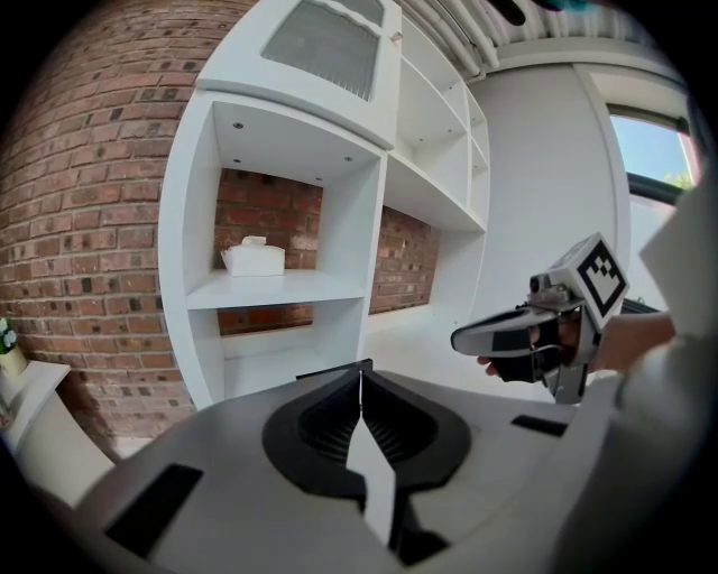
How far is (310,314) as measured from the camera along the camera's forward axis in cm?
59.7

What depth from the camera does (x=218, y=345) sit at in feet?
1.013

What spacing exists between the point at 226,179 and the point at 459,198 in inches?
28.72

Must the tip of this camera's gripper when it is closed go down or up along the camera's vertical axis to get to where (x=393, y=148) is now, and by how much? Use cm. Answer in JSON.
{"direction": "up", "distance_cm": 29.3}

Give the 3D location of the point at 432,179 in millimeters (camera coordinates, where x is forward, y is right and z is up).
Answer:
(352, 176, 256)

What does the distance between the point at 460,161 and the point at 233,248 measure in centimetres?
74.3

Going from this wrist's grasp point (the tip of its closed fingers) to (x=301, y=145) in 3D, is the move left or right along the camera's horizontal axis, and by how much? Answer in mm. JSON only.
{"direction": "left", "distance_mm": 103}

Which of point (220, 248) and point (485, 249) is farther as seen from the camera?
point (485, 249)

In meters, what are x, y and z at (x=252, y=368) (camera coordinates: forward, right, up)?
(0.366, -0.271, -0.211)

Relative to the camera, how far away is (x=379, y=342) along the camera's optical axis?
0.627 meters

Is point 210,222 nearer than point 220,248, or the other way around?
point 210,222

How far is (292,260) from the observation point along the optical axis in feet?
1.685

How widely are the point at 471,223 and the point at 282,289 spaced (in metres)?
0.753

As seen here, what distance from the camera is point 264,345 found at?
43.0 cm

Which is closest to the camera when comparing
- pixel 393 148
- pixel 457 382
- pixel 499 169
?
pixel 393 148

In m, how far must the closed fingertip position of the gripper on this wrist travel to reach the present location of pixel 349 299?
0.225

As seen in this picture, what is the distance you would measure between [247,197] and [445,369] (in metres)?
0.796

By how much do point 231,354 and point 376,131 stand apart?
1.943 ft

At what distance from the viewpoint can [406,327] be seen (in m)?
0.794

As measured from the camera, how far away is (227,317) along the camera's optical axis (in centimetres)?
42.5

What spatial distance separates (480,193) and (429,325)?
73.8 cm

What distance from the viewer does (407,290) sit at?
94.4 cm

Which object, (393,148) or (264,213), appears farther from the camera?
(264,213)

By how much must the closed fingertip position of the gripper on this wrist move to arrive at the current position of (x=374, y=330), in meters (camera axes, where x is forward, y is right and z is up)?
(0.586, 0.054, -0.133)

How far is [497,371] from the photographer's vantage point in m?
0.156

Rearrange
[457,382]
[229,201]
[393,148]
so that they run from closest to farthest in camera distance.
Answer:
[393,148], [229,201], [457,382]

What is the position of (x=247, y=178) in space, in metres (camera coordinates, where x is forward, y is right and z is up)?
(0.372, -0.309, 0.297)
